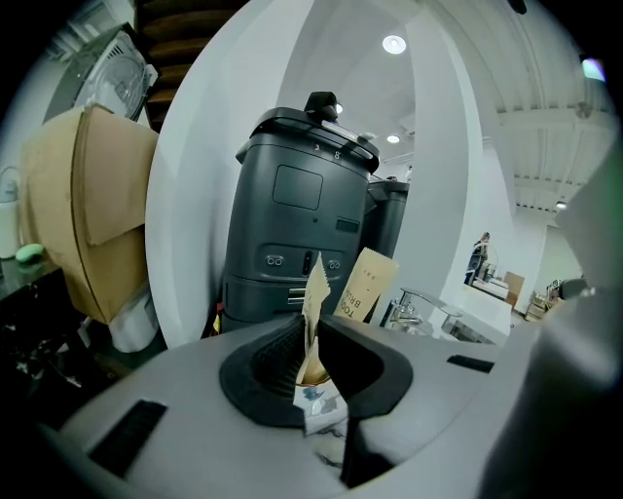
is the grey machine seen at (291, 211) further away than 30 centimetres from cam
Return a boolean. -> True
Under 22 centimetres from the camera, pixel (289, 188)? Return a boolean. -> False
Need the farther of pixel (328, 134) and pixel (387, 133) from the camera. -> Pixel (387, 133).
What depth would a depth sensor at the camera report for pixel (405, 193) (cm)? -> 75.0 centimetres.
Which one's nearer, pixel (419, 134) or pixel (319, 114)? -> Pixel (319, 114).
